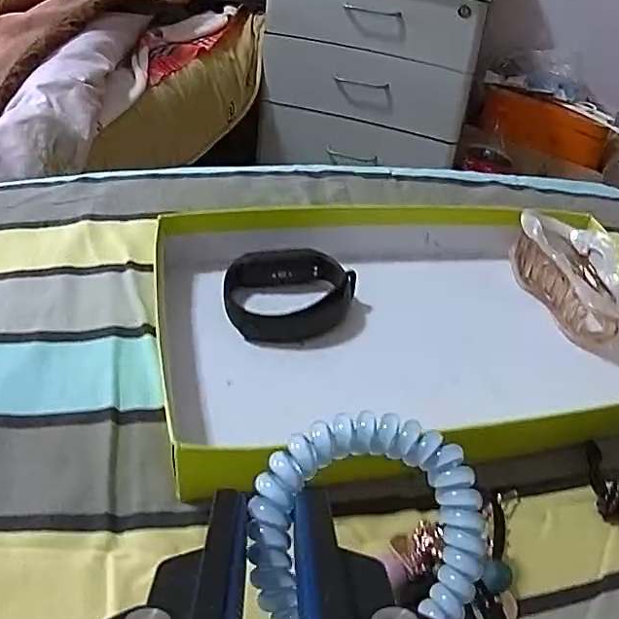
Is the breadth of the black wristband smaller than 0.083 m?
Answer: yes
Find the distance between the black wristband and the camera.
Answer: 0.300 m
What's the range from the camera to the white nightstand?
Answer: 0.909 m
